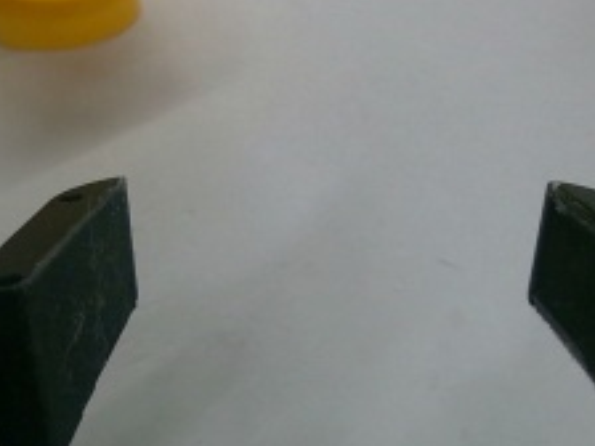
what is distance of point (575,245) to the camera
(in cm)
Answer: 9.3 cm
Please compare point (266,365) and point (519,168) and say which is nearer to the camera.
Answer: point (266,365)
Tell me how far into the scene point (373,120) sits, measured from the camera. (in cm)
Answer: 19.4 cm
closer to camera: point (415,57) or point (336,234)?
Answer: point (336,234)
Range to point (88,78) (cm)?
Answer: 18.0 cm
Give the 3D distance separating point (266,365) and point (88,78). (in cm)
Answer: 10.5 cm
